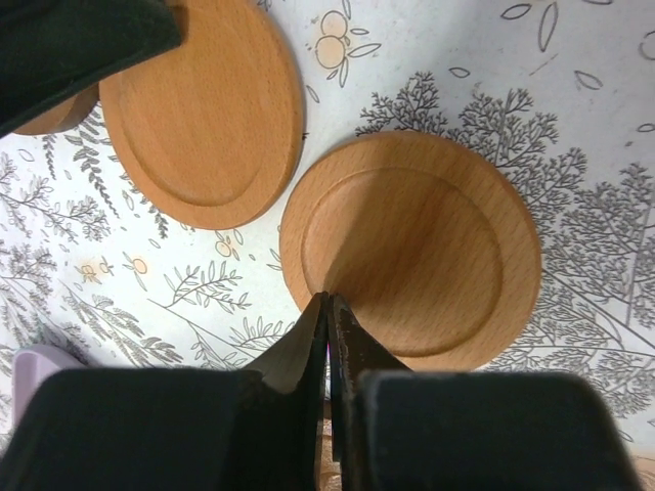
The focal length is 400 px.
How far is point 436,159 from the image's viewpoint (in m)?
0.119

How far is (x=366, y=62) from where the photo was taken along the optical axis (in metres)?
0.123

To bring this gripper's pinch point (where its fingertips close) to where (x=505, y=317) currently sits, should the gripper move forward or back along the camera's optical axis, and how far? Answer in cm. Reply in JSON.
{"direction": "back", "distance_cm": 2.3}

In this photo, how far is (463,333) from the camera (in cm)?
13.5

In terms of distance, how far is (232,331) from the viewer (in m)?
0.189

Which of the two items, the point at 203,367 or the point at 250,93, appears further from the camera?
the point at 203,367

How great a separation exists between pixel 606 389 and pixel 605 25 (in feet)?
0.356

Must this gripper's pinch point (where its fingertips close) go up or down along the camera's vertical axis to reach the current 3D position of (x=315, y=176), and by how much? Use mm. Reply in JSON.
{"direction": "up", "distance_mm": 43}

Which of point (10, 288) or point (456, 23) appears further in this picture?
point (10, 288)

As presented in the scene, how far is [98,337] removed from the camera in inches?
9.29

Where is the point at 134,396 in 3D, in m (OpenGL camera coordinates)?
(-0.016, -0.012, -0.032)

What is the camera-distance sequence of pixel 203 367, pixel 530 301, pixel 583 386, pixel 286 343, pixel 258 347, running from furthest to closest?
1. pixel 203 367
2. pixel 258 347
3. pixel 530 301
4. pixel 286 343
5. pixel 583 386

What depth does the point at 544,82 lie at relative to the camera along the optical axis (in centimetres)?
10.7

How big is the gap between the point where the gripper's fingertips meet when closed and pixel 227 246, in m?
0.053

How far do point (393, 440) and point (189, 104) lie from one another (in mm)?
146

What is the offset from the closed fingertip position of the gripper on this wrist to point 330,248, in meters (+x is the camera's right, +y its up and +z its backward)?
(0.000, 0.019, 0.006)

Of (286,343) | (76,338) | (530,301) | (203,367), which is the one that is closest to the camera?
(286,343)

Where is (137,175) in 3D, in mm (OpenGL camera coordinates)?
(-82, 32, -168)

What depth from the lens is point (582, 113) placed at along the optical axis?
10.6cm

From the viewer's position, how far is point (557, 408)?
0.103 feet

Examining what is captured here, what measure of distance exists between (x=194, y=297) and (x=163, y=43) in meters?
0.109

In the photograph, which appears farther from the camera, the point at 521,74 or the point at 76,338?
the point at 76,338

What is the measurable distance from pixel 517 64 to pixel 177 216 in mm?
134

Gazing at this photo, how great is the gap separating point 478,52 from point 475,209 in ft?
0.143

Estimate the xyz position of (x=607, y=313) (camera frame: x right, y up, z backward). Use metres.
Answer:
(0.085, -0.019, -0.121)

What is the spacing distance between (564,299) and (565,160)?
4.4 cm

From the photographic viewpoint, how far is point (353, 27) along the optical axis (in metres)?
0.121
